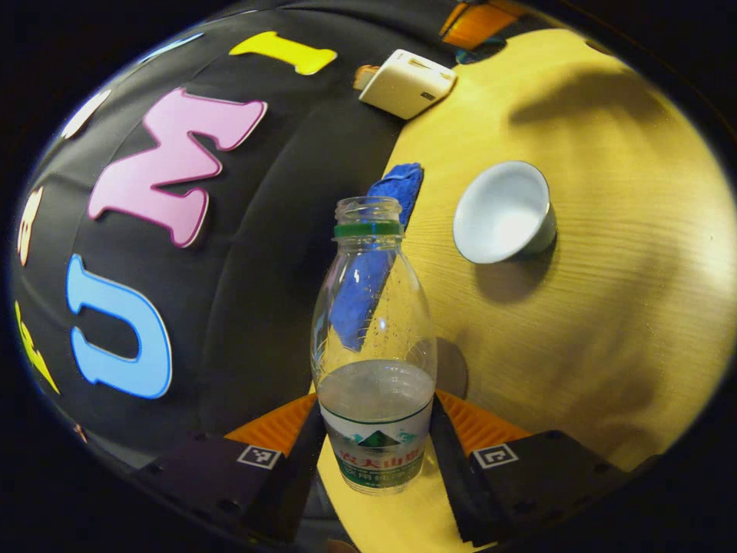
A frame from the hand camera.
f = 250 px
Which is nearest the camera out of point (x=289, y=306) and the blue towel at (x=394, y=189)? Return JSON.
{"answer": "blue towel at (x=394, y=189)"}

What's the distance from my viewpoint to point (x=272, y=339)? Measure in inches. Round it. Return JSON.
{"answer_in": 17}

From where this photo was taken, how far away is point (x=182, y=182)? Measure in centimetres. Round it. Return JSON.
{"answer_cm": 30}

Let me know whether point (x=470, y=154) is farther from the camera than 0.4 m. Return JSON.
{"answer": false}

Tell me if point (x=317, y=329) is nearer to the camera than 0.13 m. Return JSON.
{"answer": true}

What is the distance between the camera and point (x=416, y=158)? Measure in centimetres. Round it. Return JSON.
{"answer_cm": 37}

